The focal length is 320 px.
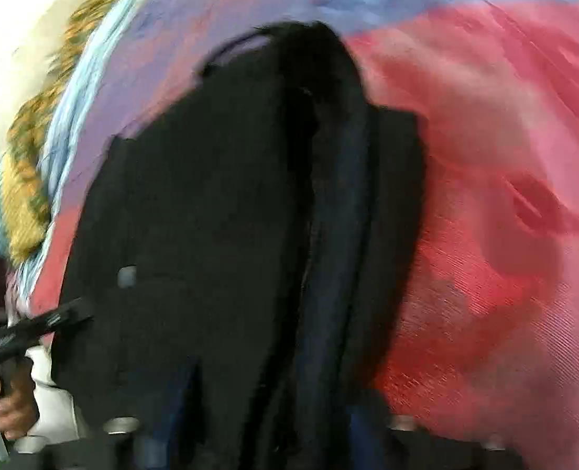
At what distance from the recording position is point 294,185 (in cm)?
11.6

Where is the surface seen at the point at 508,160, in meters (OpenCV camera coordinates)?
(0.081, -0.030, 0.098)

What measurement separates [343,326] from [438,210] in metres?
0.05

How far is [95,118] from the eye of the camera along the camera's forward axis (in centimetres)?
55.2

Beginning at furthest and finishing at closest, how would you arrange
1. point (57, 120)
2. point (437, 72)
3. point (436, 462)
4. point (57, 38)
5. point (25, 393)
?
point (57, 38) → point (57, 120) → point (25, 393) → point (437, 72) → point (436, 462)

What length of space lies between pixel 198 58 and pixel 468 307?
32.9 cm

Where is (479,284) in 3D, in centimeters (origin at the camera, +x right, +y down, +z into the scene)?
(6.1, 1.4, 9.0)

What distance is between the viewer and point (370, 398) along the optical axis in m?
0.08

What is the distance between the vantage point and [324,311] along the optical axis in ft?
0.32

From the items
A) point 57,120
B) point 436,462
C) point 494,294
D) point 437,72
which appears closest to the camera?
point 436,462

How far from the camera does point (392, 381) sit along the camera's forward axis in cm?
9.8

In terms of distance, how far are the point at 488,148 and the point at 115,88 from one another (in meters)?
0.63

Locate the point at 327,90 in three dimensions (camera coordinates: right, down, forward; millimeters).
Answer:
(16, -58, 120)

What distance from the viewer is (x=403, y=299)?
10.4cm

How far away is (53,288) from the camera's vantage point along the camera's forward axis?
41.6 cm

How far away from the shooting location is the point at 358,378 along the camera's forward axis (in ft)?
0.31

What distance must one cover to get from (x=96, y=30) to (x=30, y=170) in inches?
20.79

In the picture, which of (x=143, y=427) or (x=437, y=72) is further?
(x=437, y=72)

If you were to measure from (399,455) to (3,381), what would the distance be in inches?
13.49

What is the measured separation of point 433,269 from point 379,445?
2.36 inches

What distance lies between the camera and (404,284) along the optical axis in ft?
0.34

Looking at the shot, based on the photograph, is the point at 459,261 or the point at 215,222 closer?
the point at 459,261

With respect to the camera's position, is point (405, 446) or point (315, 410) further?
point (315, 410)
